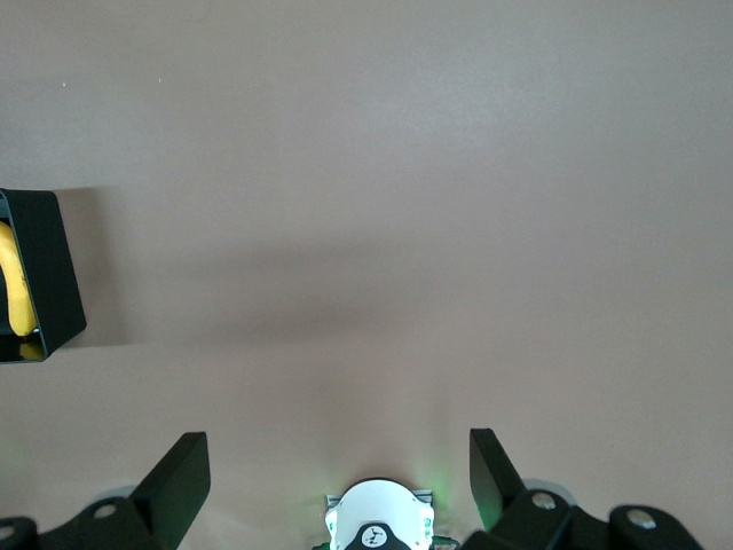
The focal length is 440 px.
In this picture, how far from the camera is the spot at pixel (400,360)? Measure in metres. 0.704 m
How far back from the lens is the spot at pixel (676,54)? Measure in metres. 0.576 m
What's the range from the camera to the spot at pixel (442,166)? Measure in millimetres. 626 mm
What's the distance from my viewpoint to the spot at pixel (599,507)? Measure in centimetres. 75.6 cm
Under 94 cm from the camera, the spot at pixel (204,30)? yes
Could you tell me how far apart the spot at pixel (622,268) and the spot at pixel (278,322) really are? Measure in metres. 0.525 m
